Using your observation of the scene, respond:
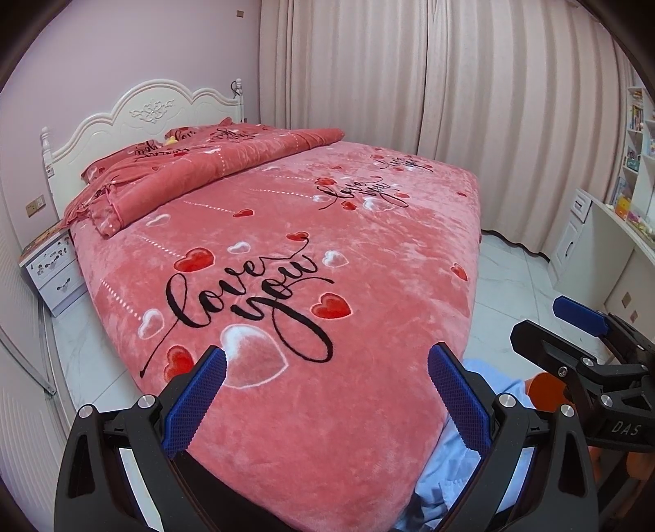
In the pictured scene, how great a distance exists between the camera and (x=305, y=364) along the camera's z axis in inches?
11.63

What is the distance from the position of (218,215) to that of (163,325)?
0.401 m

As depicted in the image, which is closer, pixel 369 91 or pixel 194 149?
pixel 194 149

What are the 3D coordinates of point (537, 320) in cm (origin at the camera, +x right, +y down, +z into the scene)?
(118.4, 21.4, 102.3)

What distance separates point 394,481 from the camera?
197 millimetres

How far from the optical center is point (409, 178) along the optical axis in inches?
38.52

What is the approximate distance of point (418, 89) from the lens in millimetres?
1349

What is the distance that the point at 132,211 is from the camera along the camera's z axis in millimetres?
629

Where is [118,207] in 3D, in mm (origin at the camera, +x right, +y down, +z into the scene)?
(-674, -243, 591)

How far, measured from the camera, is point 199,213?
25.93 inches

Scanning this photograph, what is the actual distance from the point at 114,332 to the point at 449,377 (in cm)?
51.4

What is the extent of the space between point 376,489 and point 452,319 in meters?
0.294

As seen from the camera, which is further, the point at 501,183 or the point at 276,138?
the point at 501,183

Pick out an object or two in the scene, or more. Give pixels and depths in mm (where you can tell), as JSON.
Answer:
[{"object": "white nightstand", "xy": [53, 270]}, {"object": "folded quilt", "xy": [197, 172], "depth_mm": 806}]

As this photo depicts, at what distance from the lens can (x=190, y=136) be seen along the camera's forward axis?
1418 mm

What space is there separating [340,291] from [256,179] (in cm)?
71.6

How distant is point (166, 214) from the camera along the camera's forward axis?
2.207 feet

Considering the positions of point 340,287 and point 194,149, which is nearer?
point 340,287
